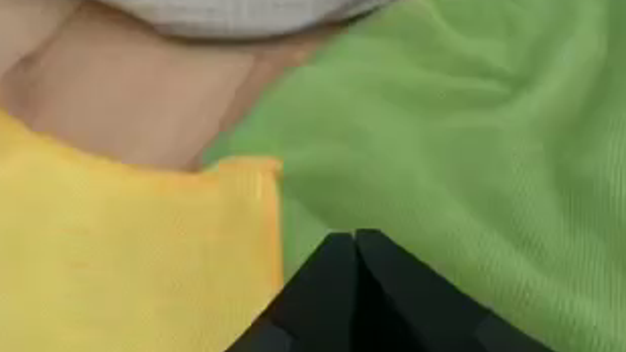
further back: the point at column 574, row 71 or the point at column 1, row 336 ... The point at column 574, row 71
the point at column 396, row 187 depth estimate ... 10 in
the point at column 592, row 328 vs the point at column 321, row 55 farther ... The point at column 321, row 55
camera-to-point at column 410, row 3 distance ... 13 in
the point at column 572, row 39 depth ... 13 in
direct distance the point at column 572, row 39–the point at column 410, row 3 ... 3 in
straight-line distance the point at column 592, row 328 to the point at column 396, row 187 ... 3 in
